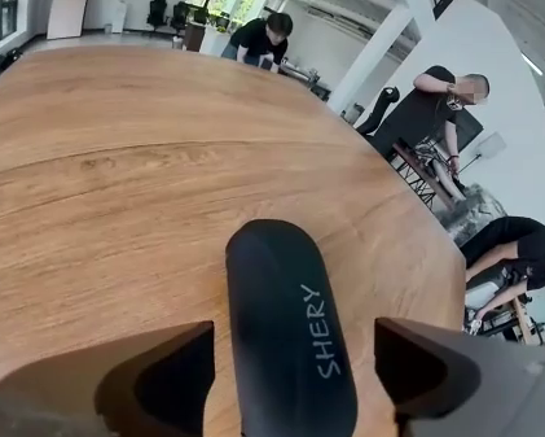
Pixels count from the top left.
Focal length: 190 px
Prompt: How far away from the viewer does point (320, 235) sit?
Options: 2.1 in | 1.0 in | 9.0 in | 4.4 in
Response: 9.0 in

Prompt: Tell me the distance between point (176, 91) and point (430, 285).
Options: 22.1 in | 13.5 in
Response: 22.1 in

Prompt: Is point (170, 354) nearer the camera than point (430, 285) is?
Options: Yes | No
Response: Yes

Prompt: From point (200, 101), how far is point (422, 291)?
Options: 29.6 in | 19.2 in
Response: 19.2 in

Prompt: Any idea how far point (433, 228) is from point (320, 235)?
Options: 94.1 in | 53.0 in | 29.9 in | 16.8 in
Response: 16.8 in

Prompt: Along the viewing direction, how far away is point (200, 101)?
Options: 6.5 in | 21.9 in | 11.9 in | 40.3 in
Response: 11.9 in

Prompt: Can you tell if point (422, 291) is closer to the camera than point (176, 91)?
Options: No | Yes
Response: Yes

Prompt: Camera-to-point (433, 228) range?
Options: 9.6 in | 17.0 in | 5.5 in | 30.0 in
Response: 17.0 in

